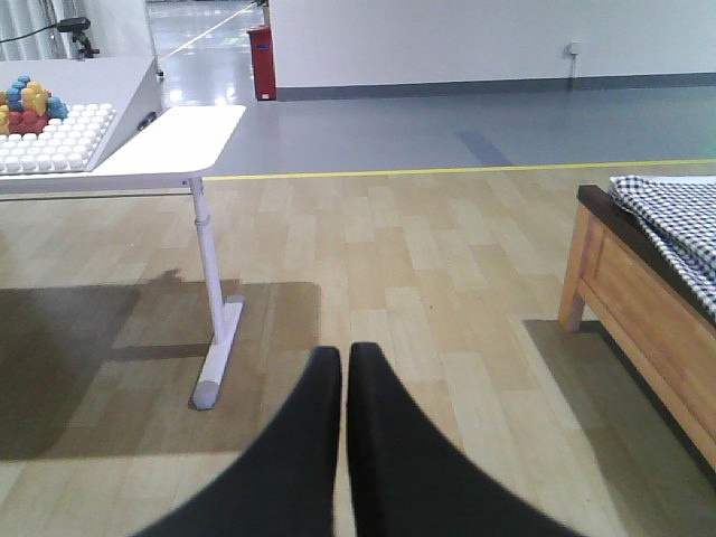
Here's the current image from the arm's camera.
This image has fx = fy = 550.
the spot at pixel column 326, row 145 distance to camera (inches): 133
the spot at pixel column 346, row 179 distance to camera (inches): 112
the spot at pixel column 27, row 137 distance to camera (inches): 46
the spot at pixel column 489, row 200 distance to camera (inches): 101
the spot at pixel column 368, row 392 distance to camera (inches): 4
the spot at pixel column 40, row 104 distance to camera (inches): 47
